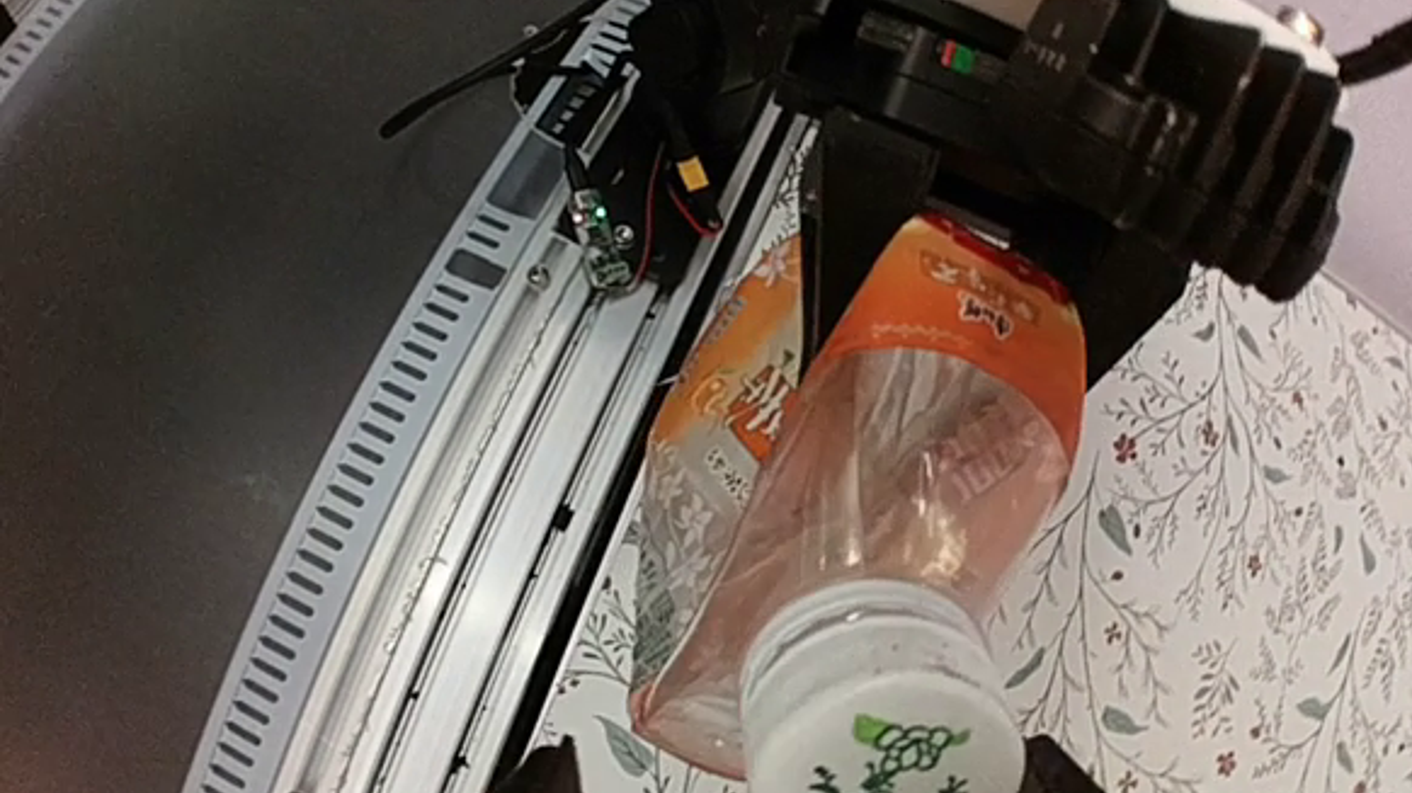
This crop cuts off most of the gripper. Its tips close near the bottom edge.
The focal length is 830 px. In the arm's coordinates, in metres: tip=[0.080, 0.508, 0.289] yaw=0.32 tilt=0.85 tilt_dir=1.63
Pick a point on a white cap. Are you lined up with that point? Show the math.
White cap: pixel (881, 733)
Spot straight below the gripper: (791, 781)
Gap right in the picture: about 0.002 m
Gap up in the picture: about 0.008 m
Picture right, in the arm's axes = (cos(yaw), sin(yaw)) = (cos(0.32), sin(0.32)) = (0.949, 0.315)
Picture up, in the arm's axes = (-sin(yaw), cos(yaw)) = (-0.315, 0.949)
Move = gap right * picture right + gap up * picture up = 0.002 * (0.949, 0.315) + 0.008 * (-0.315, 0.949) = (-0.001, 0.008) m
Goal = tip + move = (0.080, 0.508) + (-0.001, 0.008) = (0.079, 0.516) m
Length of the move = sqrt((-0.001)^2 + 0.008^2) = 0.008 m
Lined up (within 0.02 m)? 0.008 < 0.02, so yes
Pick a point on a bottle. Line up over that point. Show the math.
Bottle: pixel (828, 677)
Spot straight below the gripper: (791, 781)
Gap right in the picture: about -0.003 m
Gap up in the picture: about 0.014 m
Picture right, in the arm's axes = (cos(yaw), sin(yaw)) = (cos(0.32), sin(0.32)) = (0.949, 0.315)
Picture up, in the arm's axes = (-sin(yaw), cos(yaw)) = (-0.315, 0.949)
Move = gap right * picture right + gap up * picture up = -0.003 * (0.949, 0.315) + 0.014 * (-0.315, 0.949) = (-0.007, 0.012) m
Goal = tip + move = (0.080, 0.508) + (-0.007, 0.012) = (0.073, 0.520) m
Length of the move = sqrt((-0.007)^2 + 0.012^2) = 0.014 m
Lined up to begin with (within 0.02 m)? 0.014 < 0.02, so yes
